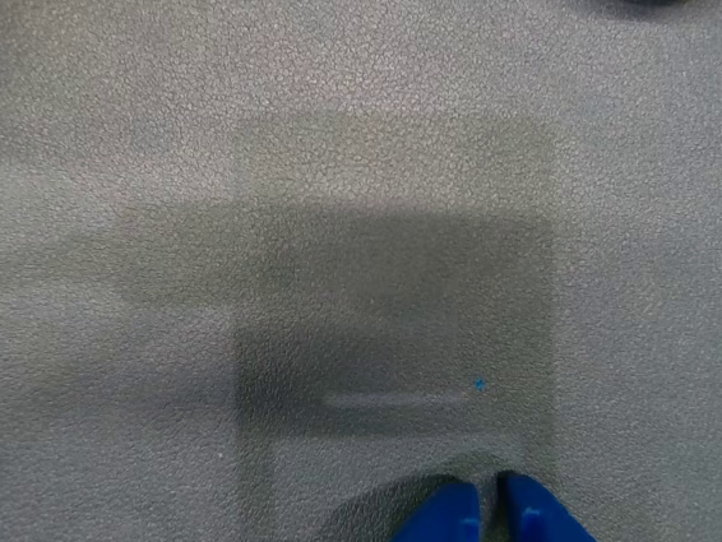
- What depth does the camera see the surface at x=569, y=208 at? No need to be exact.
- Around 0.10 m.
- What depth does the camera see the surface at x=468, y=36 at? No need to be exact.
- Around 0.10 m.
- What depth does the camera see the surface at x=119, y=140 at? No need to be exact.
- Around 0.09 m.
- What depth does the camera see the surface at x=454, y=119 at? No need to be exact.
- Around 0.10 m.
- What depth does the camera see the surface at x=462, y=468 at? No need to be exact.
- Around 0.10 m.
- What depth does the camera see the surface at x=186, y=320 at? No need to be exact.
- Around 0.10 m.
